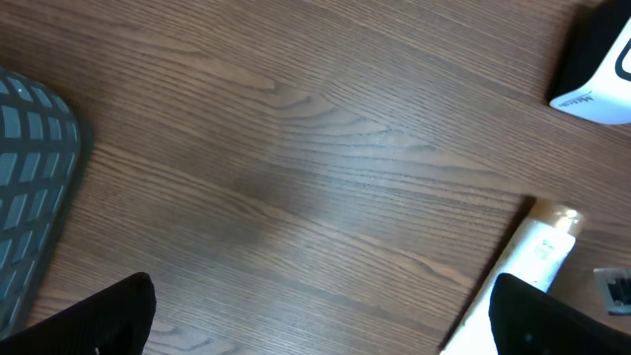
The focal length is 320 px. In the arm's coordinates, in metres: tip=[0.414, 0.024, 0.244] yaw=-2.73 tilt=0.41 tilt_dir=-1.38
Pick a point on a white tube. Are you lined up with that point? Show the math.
White tube: at (539, 246)
Where the gripper would land: (292, 197)
Gap right in the image: about 0.265 m
Gap up in the image: about -0.048 m
Image right, in the arm's axes = (cos(yaw), sin(yaw)) = (cos(-2.73), sin(-2.73)) = (-0.916, -0.400)
Image up, in the arm's axes = (-sin(yaw), cos(yaw)) = (0.400, -0.916)
Move = gap right * image right + gap up * image up = 0.265 * (-0.916, -0.400) + (-0.048) * (0.400, -0.916) = (-0.262, -0.062) m
Goal = tip + move = (0.414, 0.024) + (-0.262, -0.062) = (0.152, -0.038) m
Length of the move = sqrt((-0.262)^2 + (-0.062)^2) = 0.269 m
Lined up (within 0.02 m)? 0.269 >= 0.02, so no
